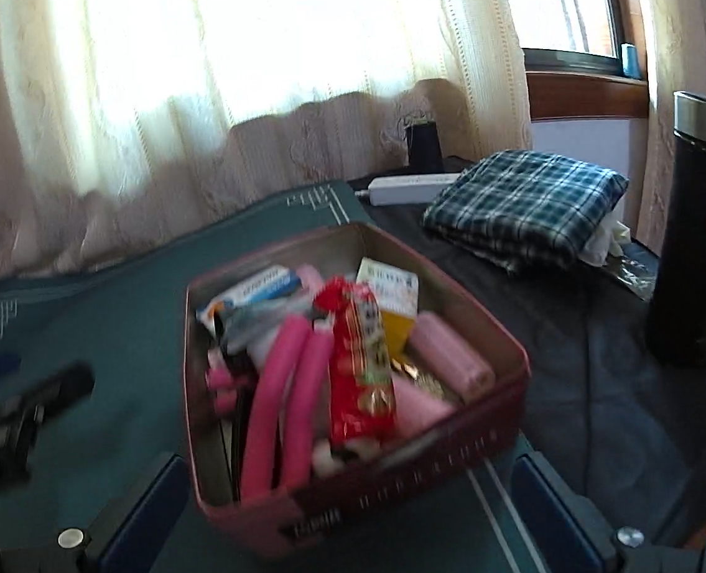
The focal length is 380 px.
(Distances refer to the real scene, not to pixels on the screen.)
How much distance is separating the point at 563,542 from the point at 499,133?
0.644 metres

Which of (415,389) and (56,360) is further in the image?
(56,360)

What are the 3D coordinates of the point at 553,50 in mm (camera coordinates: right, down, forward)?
(527, -660, 777)

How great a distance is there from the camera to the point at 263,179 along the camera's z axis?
0.651m

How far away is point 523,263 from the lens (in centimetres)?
33.5

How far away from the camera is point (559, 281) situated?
0.316 m

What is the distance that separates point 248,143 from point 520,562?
658 millimetres

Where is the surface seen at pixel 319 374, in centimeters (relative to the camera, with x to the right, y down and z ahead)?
(-1.8, 4.6, 19.4)

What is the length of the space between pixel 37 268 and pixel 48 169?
0.701 feet

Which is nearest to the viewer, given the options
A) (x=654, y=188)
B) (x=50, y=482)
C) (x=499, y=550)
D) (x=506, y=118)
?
(x=499, y=550)

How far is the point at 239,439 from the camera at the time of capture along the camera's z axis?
21.1cm

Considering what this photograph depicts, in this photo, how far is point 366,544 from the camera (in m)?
0.163

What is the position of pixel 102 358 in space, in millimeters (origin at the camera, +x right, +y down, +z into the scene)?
(-296, 74, 375)

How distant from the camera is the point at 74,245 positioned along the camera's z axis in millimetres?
574

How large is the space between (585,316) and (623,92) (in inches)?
36.35

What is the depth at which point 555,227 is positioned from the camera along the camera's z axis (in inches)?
11.54

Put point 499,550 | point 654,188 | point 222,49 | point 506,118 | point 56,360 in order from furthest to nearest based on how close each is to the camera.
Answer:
point 654,188 > point 506,118 > point 222,49 > point 56,360 > point 499,550

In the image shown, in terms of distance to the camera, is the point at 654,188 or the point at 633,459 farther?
the point at 654,188

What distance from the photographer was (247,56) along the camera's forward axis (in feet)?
1.728

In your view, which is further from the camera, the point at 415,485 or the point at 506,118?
the point at 506,118

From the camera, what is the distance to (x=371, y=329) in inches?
8.07

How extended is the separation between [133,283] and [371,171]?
18.17 inches

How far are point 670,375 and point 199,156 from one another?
2.160ft
